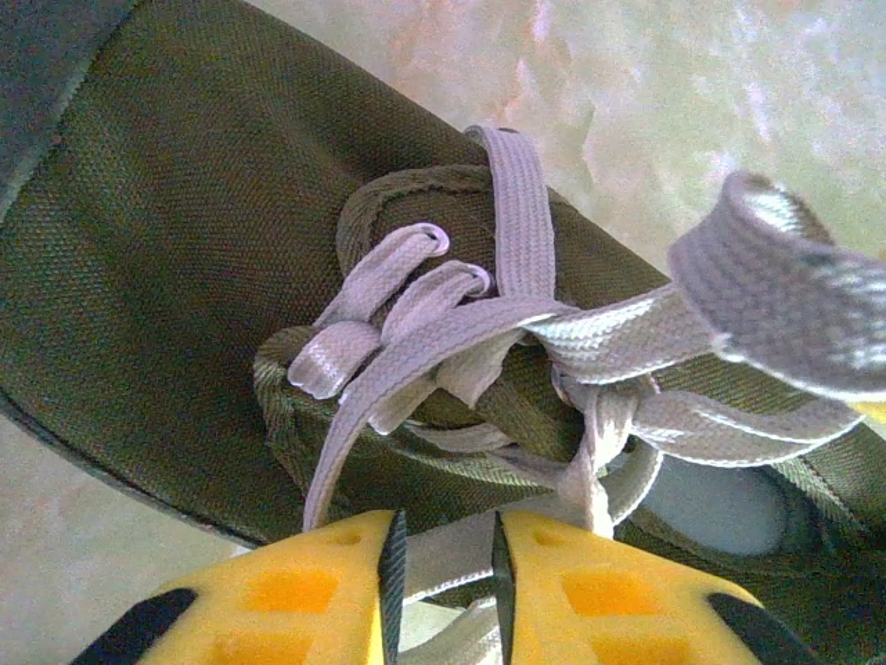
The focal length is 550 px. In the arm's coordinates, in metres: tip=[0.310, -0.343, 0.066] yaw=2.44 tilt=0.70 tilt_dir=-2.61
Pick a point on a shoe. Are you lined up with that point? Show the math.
Shoe: pixel (229, 169)
Spot straight below the gripper: (428, 489)
Error right in the picture ≈ -0.042 m
Error up in the picture ≈ 0.059 m
Picture right, in the arm's axes = (cos(yaw), sin(yaw)) = (cos(2.44), sin(2.44)) = (-0.764, 0.645)
Picture up, in the arm's axes = (-sin(yaw), cos(yaw)) = (-0.645, -0.764)
Move = error right × picture right + error up × picture up = -0.042 × (-0.764, 0.645) + 0.059 × (-0.645, -0.764) = (-0.006, -0.072) m
Target = tip + move = (0.310, -0.343) + (-0.006, -0.072) = (0.304, -0.415) m
Distance to move = √((-0.006)² + (-0.072)²) = 0.072 m
Lined up (within 0.02 m)? 0.072 ≥ 0.02, so no
